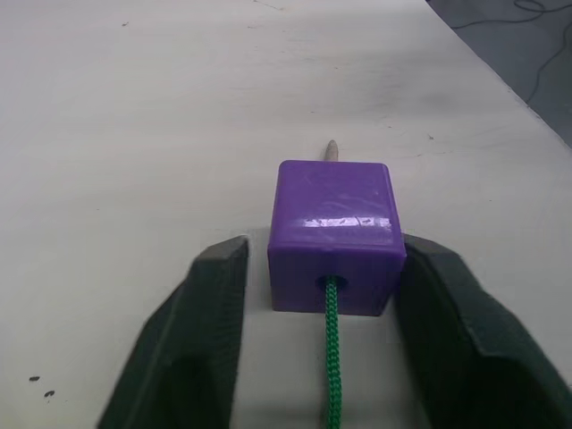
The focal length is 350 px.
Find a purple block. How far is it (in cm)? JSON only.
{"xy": [334, 218], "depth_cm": 8.1}
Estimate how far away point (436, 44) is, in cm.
20.1
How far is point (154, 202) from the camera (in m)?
0.120
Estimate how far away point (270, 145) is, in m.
0.139
